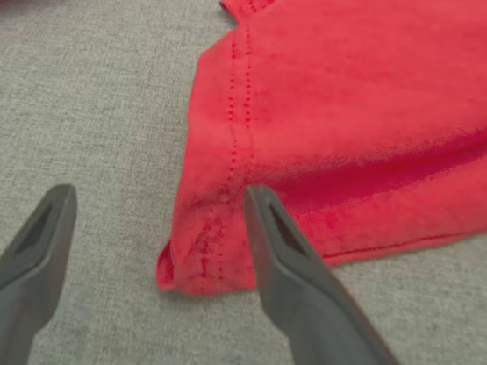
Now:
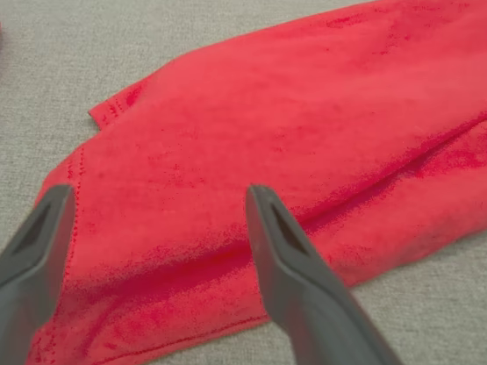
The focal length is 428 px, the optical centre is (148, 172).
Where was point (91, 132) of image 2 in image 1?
[222, 25]
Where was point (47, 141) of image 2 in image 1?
[175, 32]
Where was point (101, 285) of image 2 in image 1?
[286, 174]
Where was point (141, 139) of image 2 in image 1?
[316, 19]
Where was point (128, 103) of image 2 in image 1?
out of view
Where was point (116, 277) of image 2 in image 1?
[302, 167]
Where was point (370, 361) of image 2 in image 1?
on the gripper
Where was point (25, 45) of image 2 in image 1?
out of view
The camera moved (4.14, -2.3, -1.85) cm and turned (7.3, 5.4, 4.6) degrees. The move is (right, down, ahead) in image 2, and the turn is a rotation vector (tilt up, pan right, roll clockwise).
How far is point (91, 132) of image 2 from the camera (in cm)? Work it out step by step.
Match in image 1: (222, 25)
Lens distortion: small
Without the rotation = (222, 25) rotated by (-7.3, -5.4, -4.6) degrees = (170, 81)
Shift in x = 170 - 91 = 79 px
Pixels from centre = 170 - 148 = 22 px
Depth = (focal length * move right - pixels from centre * move ahead) / shift = (428 * 4.14 - 22 * (-1.85)) / 79 = (1771.92 - (-40.7)) / 79 = 1812.62 / 79 = 22.9 cm
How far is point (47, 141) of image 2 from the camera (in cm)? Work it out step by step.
Match in image 1: (175, 32)
Lens distortion: small
Without the rotation = (175, 32) rotated by (-7.3, -5.4, -4.6) degrees = (126, 90)
Shift in x = 126 - 47 = 79 px
Pixels from centre = 126 - 148 = -22 px
Depth = (focal length * move right - pixels from centre * move ahead) / shift = (428 * 4.14 - (-22) * (-1.85)) / 79 = (1771.92 - 40.7) / 79 = 1731.22 / 79 = 21.9 cm
